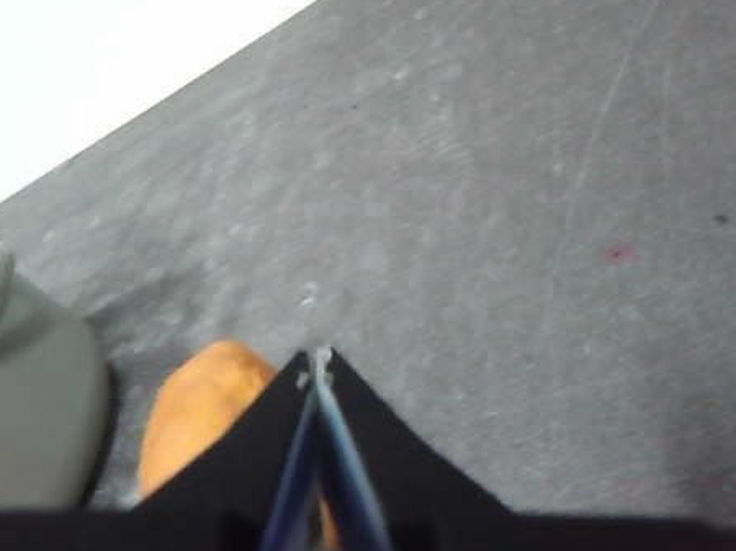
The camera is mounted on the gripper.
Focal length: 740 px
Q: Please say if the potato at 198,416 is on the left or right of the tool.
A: The answer is left.
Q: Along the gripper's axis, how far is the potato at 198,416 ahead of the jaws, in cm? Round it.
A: 11 centimeters.
